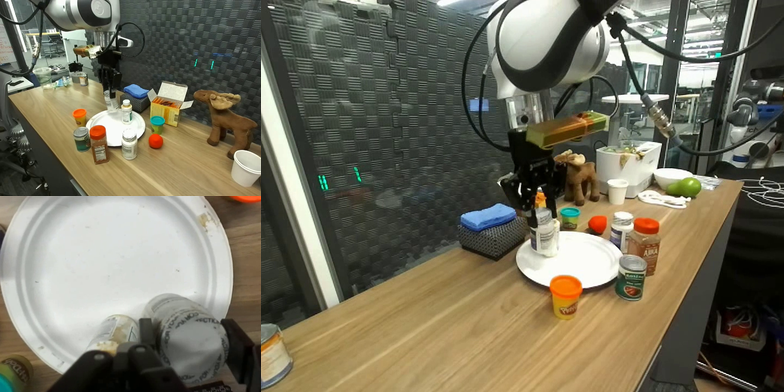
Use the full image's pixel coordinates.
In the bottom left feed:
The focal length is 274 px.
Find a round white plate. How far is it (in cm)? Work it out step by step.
Location: (121, 244)
Opposite edges: (1, 289), (218, 217)
Size in the image = √((218 - 1)² + (289 - 217)²) = 229 px
True size ≈ 21.4 cm
Depth = focal length × true size / size in the image = 274 × 21.4 / 229 = 25.6 cm
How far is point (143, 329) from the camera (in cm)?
14.9
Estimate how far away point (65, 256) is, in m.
0.27
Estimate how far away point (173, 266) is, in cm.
26.6
